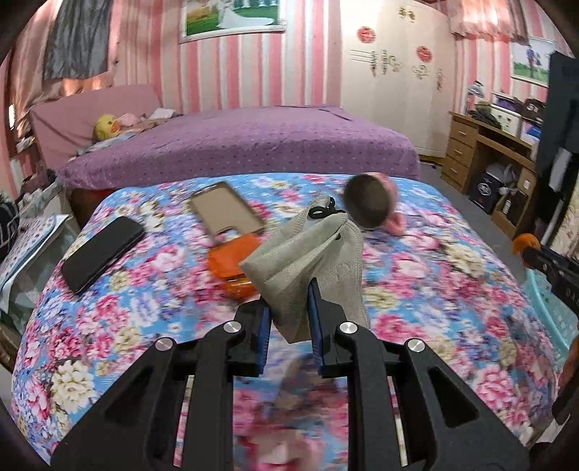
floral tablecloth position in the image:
126,308
